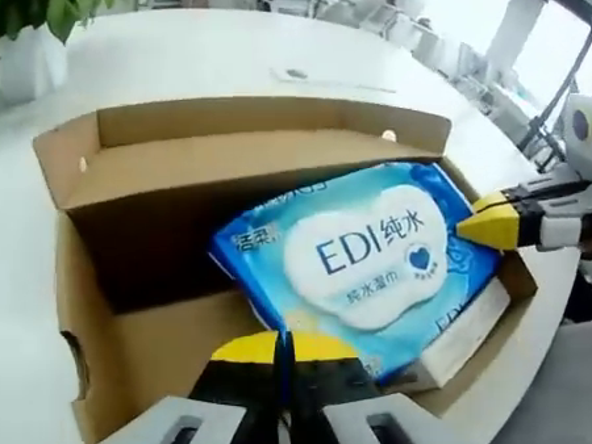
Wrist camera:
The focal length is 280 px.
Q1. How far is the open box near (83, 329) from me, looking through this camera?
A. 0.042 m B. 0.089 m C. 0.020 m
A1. B.

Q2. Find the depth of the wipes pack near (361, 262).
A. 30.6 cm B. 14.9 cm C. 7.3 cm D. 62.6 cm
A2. B.

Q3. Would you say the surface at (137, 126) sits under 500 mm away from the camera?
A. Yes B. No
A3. A.

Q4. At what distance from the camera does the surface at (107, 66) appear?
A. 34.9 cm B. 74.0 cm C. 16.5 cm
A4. A.

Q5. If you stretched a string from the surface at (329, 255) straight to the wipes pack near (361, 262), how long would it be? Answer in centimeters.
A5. 1.8 cm

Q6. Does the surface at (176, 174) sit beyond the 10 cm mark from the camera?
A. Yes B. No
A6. A.

